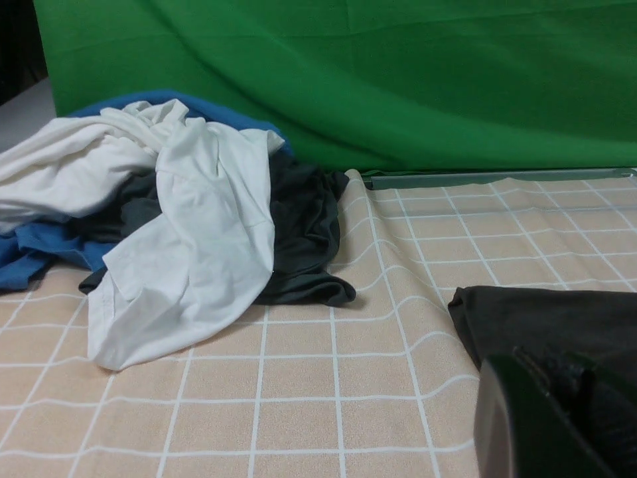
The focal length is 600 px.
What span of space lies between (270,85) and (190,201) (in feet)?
0.740

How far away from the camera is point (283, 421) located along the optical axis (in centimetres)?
34.3

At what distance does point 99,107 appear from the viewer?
0.603 m

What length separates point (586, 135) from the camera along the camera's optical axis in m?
0.664

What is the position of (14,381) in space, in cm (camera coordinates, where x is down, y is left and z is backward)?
(9.0, 19.2, -37.5)

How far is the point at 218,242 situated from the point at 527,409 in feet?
1.197

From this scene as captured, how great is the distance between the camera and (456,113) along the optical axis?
0.653 m

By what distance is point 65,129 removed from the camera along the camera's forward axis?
0.522 m

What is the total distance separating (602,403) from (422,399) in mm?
269

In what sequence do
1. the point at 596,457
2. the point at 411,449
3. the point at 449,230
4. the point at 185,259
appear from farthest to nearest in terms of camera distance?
1. the point at 449,230
2. the point at 185,259
3. the point at 411,449
4. the point at 596,457

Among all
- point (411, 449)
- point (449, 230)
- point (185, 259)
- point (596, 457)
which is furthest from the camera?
point (449, 230)

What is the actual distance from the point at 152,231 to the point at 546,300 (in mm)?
291

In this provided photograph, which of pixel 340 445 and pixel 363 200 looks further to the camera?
pixel 363 200

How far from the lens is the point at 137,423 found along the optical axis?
0.341 m

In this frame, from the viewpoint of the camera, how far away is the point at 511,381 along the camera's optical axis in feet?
0.336

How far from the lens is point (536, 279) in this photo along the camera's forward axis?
468 mm

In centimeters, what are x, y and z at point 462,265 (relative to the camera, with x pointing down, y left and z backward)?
(2.2, -11.7, -49.1)

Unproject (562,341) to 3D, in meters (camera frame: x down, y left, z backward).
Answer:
(0.065, -0.154, -0.386)

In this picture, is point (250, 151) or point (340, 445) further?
point (250, 151)

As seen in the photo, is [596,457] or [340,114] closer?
[596,457]

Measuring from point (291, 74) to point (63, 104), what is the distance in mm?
251

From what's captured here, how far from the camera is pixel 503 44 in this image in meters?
0.621

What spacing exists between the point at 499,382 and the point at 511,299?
33.5 centimetres
